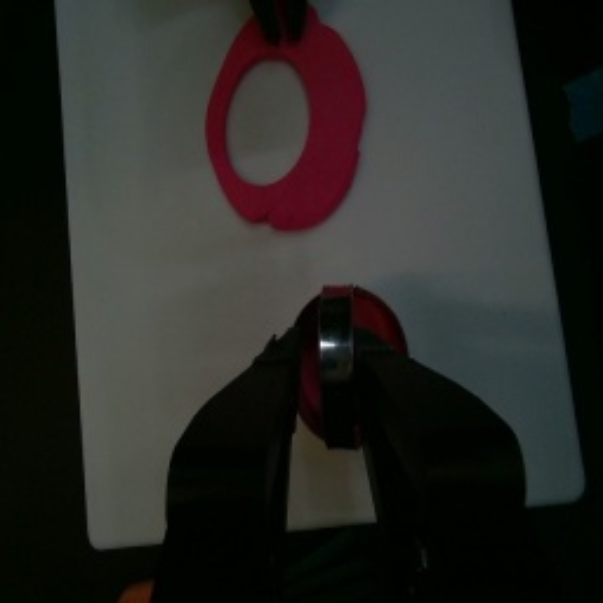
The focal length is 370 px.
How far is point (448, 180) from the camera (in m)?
0.196
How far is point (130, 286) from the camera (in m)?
0.223
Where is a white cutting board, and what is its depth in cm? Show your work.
Location: (441, 217)
Edge pixels: (74, 275), (547, 244)
Size in the image = sqrt((547 - 74)^2 + (275 - 244)^2) = 474 px
Physical size: about 27.2 cm
Depth = focal length * physical size / size in the image = 370 * 27.2 / 474 = 21.2 cm
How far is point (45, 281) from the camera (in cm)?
23.4
